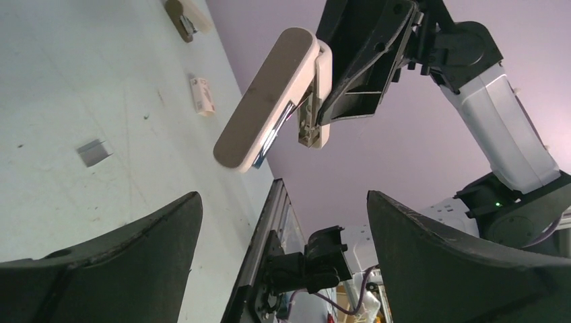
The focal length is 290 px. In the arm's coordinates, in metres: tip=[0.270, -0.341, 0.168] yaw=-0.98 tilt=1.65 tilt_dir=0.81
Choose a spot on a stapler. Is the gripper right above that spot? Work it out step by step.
Stapler: at (288, 90)
Where the gripper would land: (46, 263)
Gap right in the picture ≈ -0.030 m, after correcting for the viewing angle (in raw pixels, the point is right of the landing spot)
Gap up in the picture ≈ 0.059 m
Picture right, in the arm's axes = (cos(yaw), sin(yaw)) = (cos(-0.98), sin(-0.98)) = (0.557, -0.830)
Picture up, in the arm's axes = (-sin(yaw), cos(yaw)) = (0.830, 0.557)
Move = gap right × picture right + gap up × picture up = -0.030 × (0.557, -0.830) + 0.059 × (0.830, 0.557) = (0.032, 0.058) m
Goal = tip + move = (0.270, -0.341) + (0.032, 0.058) = (0.302, -0.283) m
Length of the move = √(0.032² + 0.058²) = 0.066 m
Lined up (within 0.02 m)? 0.066 ≥ 0.02, so no
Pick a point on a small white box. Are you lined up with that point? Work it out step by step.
Small white box: at (205, 108)
Where the gripper would land: (46, 263)
Gap right in the picture ≈ 0.041 m
Gap up in the picture ≈ 0.286 m
Picture right, in the arm's axes = (cos(yaw), sin(yaw)) = (cos(-0.98), sin(-0.98)) = (0.557, -0.830)
Picture up, in the arm's axes = (-sin(yaw), cos(yaw)) = (0.830, 0.557)
Move = gap right × picture right + gap up × picture up = 0.041 × (0.557, -0.830) + 0.286 × (0.830, 0.557) = (0.260, 0.125) m
Goal = tip + move = (0.270, -0.341) + (0.260, 0.125) = (0.530, -0.216) m
Length of the move = √(0.260² + 0.125²) = 0.288 m
Lined up (within 0.02 m)? 0.288 ≥ 0.02, so no
